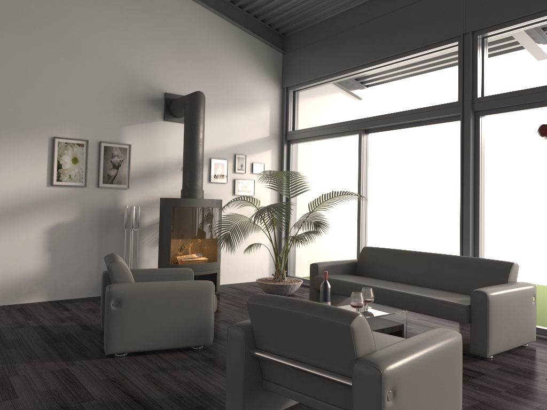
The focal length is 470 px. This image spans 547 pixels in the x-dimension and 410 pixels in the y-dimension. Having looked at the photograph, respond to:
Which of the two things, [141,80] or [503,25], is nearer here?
[503,25]

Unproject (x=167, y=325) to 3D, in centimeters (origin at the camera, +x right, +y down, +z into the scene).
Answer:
(-82, 108, 368)

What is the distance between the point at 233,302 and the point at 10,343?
2.44m

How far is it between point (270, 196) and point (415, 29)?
3262mm

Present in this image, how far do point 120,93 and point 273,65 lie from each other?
2.57m

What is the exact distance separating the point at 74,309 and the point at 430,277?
3778 millimetres

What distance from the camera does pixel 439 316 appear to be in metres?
3.93

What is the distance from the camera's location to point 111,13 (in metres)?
6.03

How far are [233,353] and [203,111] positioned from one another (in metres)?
4.10

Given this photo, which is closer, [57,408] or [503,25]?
[57,408]

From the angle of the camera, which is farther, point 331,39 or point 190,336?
point 331,39

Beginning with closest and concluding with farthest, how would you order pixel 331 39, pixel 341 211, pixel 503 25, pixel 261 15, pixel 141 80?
pixel 503 25 → pixel 141 80 → pixel 331 39 → pixel 261 15 → pixel 341 211

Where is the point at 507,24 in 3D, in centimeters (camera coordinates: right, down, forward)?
(236, -164, 476)

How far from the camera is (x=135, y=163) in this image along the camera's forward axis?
6.18 meters

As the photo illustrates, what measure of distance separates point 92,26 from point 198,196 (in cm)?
249

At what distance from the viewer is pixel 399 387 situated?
1965 millimetres

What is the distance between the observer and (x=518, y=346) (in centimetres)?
395

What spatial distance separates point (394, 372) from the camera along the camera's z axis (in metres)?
1.94

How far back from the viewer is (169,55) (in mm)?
6498

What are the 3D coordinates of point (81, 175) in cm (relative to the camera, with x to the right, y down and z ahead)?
(-233, -14, 576)

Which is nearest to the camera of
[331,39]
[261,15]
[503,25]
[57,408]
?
[57,408]

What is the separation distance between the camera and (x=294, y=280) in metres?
6.26

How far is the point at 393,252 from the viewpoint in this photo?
5.26 metres
